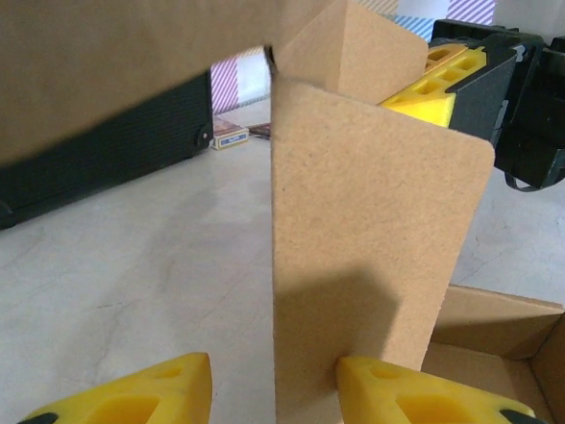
For someone standing in front of the camera and facing it, is the black case at [161, 132] to their right or left?
right
For the box at [516, 348] to come early in a sideways sweep across the picture, which side should the sweep start on, left or right?
right
Which side of the image centre is crowded by the box at [516, 348], left or right?
right
